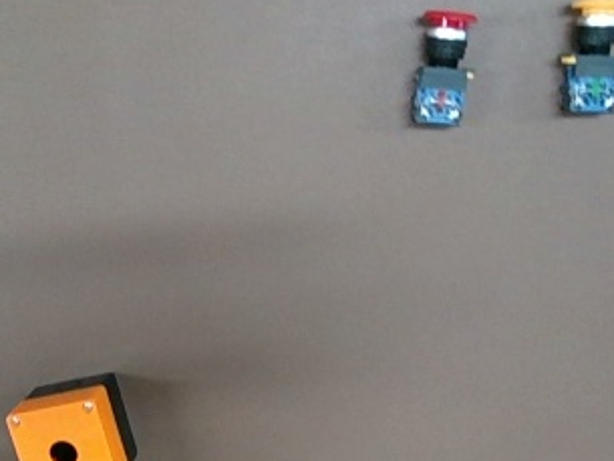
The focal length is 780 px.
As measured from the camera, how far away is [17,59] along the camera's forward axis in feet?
1.948

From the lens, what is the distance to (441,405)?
630mm

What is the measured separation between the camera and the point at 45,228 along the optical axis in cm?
61.4

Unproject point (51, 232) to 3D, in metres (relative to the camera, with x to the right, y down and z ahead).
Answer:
(-0.202, 0.002, 0.615)

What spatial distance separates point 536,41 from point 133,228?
332 millimetres

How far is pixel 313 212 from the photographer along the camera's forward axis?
0.607m

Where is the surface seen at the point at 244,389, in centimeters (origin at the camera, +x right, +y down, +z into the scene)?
(-5.1, 13.1, 63.2)

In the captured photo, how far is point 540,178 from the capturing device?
0.599m

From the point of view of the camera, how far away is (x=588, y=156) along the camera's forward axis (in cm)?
59.6

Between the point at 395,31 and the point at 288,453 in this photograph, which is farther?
the point at 288,453

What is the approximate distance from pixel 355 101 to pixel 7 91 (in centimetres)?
26.3

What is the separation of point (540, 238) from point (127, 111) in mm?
330

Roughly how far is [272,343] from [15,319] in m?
0.211

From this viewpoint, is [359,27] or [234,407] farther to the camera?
[234,407]

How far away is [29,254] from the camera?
0.618 meters

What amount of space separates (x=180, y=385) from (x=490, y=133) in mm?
315

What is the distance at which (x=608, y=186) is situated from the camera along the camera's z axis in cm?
59.9

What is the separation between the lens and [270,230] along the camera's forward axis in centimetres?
61.0

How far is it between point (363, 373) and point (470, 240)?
0.136m

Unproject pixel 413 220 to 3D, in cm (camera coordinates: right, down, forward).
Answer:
(8.2, -0.7, 60.7)

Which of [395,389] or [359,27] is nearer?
[359,27]
